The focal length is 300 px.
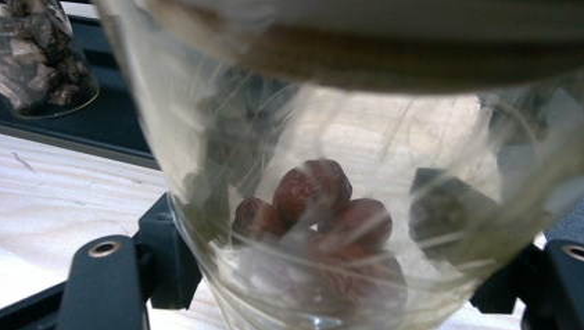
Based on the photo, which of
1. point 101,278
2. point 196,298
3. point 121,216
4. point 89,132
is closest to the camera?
point 101,278

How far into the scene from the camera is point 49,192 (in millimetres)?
193

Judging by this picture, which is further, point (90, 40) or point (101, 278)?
point (90, 40)

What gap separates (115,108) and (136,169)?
0.07 metres

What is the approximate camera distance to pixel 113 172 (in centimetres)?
20.6

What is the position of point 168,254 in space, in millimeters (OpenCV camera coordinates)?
(-29, 21, 71)

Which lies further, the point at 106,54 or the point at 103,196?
the point at 106,54

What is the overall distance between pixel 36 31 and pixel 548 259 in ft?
0.95

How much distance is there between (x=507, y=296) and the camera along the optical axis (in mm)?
71

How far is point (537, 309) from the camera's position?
6.3 centimetres

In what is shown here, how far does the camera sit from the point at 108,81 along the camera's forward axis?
10.66 inches

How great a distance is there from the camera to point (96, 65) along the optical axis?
0.29 metres

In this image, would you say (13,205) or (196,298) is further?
(13,205)

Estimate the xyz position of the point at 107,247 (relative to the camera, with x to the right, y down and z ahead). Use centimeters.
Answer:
(-3.9, 1.8, 6.4)

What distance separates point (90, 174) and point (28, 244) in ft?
0.18

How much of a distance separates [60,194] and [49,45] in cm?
10.9

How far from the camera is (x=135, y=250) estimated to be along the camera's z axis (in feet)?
0.21

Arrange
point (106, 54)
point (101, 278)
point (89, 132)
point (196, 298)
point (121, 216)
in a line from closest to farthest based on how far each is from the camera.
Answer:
point (101, 278) < point (196, 298) < point (121, 216) < point (89, 132) < point (106, 54)

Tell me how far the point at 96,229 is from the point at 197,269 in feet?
0.43

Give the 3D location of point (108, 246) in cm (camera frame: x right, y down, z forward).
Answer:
(-3.9, 1.7, 6.4)

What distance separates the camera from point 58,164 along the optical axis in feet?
0.69

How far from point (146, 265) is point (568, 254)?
9.0 cm

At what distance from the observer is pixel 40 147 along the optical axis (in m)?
0.22
